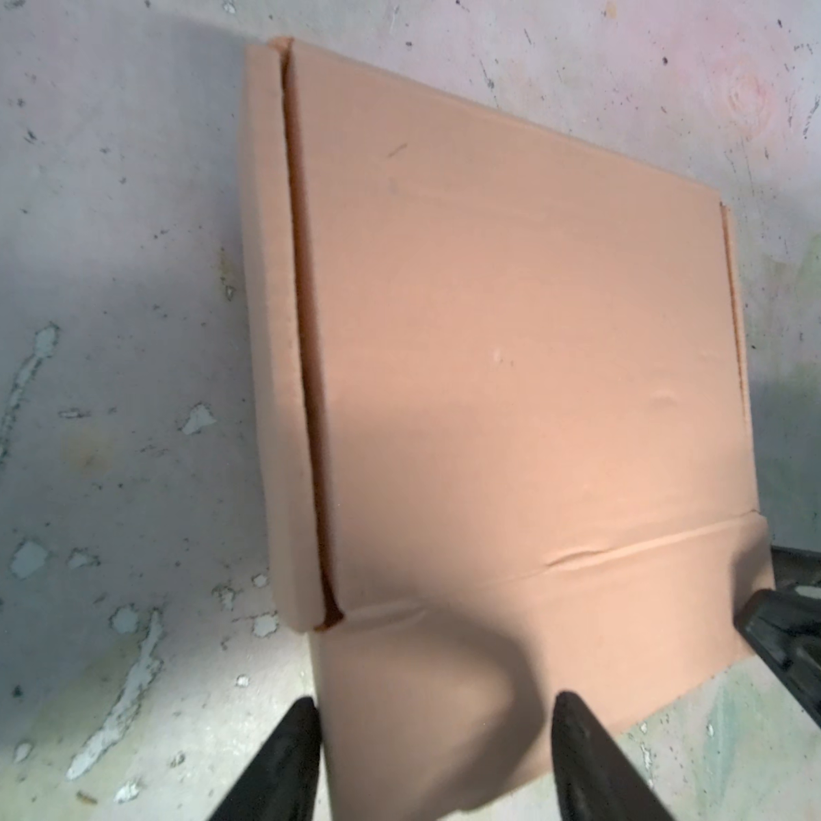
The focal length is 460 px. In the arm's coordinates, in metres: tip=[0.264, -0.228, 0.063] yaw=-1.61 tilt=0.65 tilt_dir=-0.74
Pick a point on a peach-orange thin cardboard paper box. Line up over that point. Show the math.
Peach-orange thin cardboard paper box: at (518, 528)
Where the gripper would land: (430, 715)
Error right in the picture ~ 0.021 m
Error up in the picture ~ 0.034 m
Picture right, in the arm's axes = (cos(yaw), sin(yaw)) = (cos(-1.61), sin(-1.61)) = (-0.039, -0.999)
Picture up, in the arm's axes = (-sin(yaw), cos(yaw)) = (0.999, -0.039)
Move = error right * picture right + error up * picture up = 0.021 * (-0.039, -0.999) + 0.034 * (0.999, -0.039) = (0.033, -0.022) m
Goal = tip + move = (0.264, -0.228) + (0.033, -0.022) = (0.297, -0.250) m
Length of the move = sqrt(0.033**2 + (-0.022)**2) = 0.040 m
Lined up already (within 0.02 m)? 0.040 >= 0.02, so no
